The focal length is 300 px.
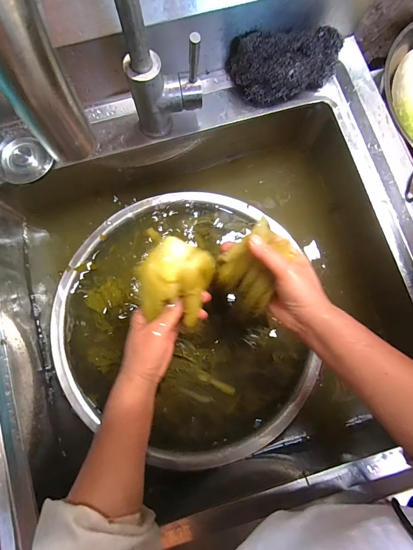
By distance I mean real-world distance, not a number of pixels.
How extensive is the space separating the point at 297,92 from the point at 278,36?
0.082 metres

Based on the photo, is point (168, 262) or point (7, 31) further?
point (168, 262)

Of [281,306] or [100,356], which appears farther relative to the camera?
[100,356]

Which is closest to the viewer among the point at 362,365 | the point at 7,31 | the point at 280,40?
the point at 7,31

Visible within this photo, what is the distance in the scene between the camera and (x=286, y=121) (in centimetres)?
55.3

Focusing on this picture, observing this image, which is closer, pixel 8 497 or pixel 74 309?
pixel 8 497

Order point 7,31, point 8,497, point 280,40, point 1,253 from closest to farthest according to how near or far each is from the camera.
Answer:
point 7,31
point 8,497
point 280,40
point 1,253

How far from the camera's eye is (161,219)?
21.44 inches

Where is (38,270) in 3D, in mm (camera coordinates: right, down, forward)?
(-310, -9, 548)

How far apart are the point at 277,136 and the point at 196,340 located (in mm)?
417

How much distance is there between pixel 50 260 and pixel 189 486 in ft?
1.511

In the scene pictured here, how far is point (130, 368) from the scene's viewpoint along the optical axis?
0.325 metres

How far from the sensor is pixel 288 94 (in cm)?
45.0

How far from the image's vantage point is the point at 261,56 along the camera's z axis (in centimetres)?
41.0

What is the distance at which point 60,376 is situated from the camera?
0.491m

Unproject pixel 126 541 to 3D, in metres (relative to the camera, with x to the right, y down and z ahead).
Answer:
(-0.072, 0.239, 0.265)

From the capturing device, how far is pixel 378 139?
1.474ft

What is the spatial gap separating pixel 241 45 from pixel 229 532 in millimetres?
643

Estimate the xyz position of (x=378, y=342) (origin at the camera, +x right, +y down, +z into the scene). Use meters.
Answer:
(0.172, 0.067, 0.297)

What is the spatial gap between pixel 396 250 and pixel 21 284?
59.2 centimetres

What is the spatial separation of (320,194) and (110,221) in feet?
1.305

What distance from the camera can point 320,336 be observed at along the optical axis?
0.303m

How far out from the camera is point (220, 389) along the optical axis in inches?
19.76
